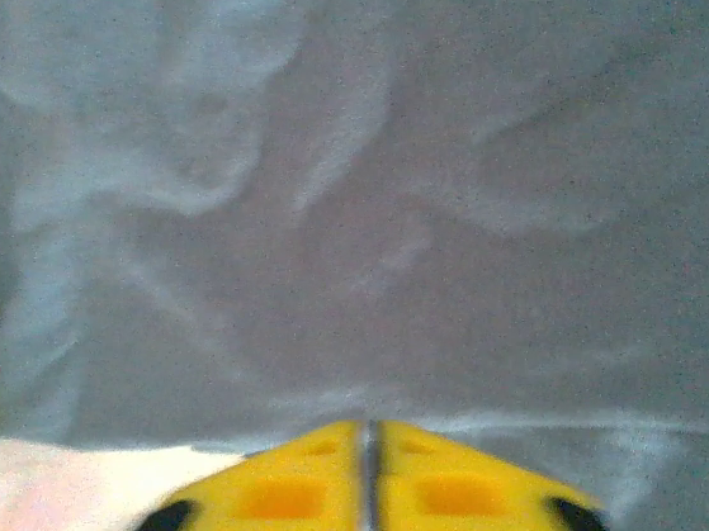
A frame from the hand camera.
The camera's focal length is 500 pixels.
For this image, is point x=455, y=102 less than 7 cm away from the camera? No
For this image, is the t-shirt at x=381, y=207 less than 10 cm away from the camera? No
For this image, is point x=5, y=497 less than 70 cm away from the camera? Yes
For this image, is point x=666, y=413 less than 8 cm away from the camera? No
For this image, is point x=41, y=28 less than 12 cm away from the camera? No
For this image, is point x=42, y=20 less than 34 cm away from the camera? Yes
